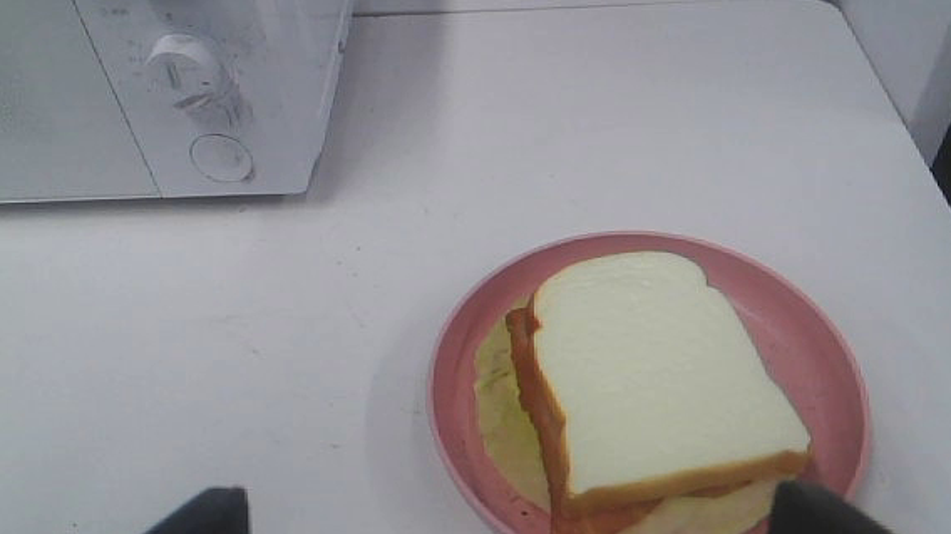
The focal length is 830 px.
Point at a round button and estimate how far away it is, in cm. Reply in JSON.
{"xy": [223, 159], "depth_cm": 50.4}
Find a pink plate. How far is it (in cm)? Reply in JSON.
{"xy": [806, 355], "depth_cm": 43.2}
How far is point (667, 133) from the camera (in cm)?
58.1
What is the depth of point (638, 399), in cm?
37.0
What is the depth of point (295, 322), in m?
0.478
